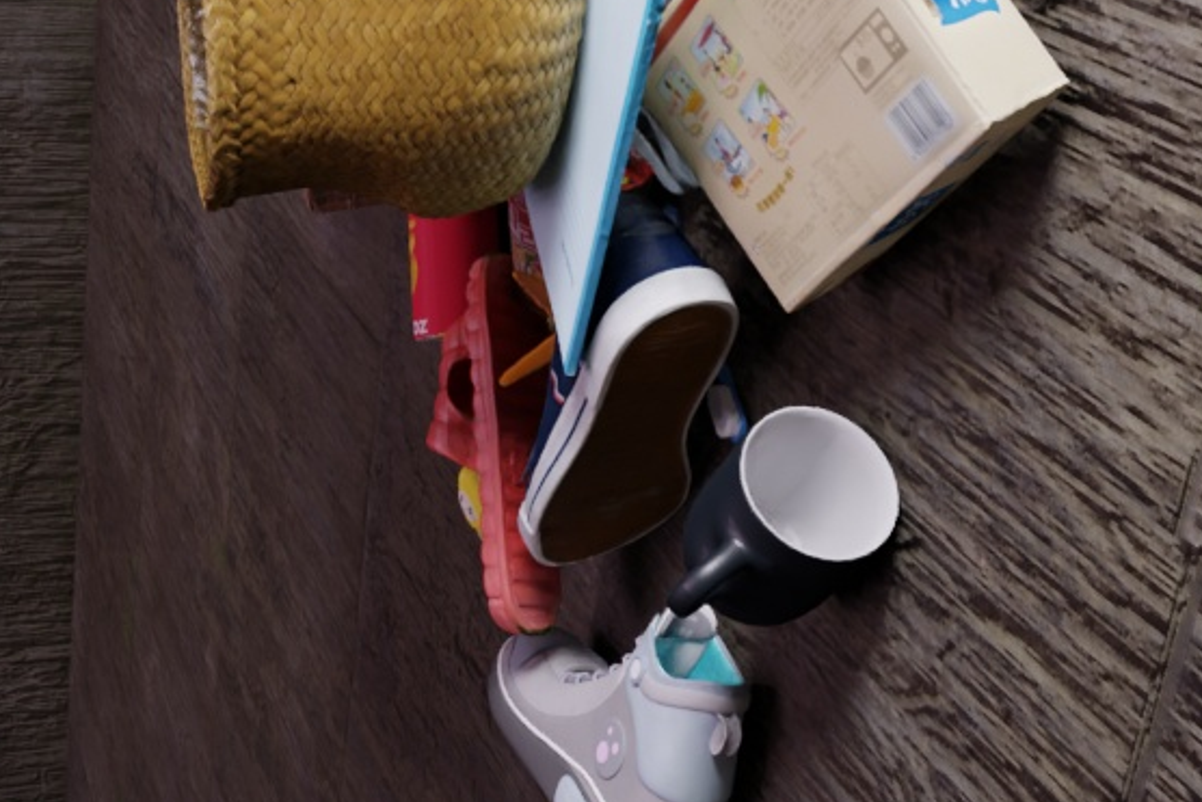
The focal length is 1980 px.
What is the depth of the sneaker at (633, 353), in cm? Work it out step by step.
Edge pixels: (666, 201), (540, 563)
Physical size across the line of sight ≈ 22.4 cm
Size in pixels = sqrt((666 - 540)^2 + (563 - 201)^2) = 383 px
Depth = focal length * physical size / size in pixels = 1980 * 22.4 / 383 = 115.8 cm
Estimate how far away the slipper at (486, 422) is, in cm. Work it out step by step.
Edge pixels: (479, 259), (510, 635)
Physical size across the line of sight ≈ 23.9 cm
Size in pixels = sqrt((510 - 479)^2 + (635 - 259)^2) = 377 px
Depth = focal length * physical size / size in pixels = 1980 * 23.9 / 377 = 125.5 cm
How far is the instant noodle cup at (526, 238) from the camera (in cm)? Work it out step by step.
Edge pixels: (635, 149), (522, 292)
Physical size across the line of sight ≈ 11.4 cm
Size in pixels = sqrt((635 - 522)^2 + (292 - 149)^2) = 182 px
Depth = focal length * physical size / size in pixels = 1980 * 11.4 / 182 = 124.0 cm
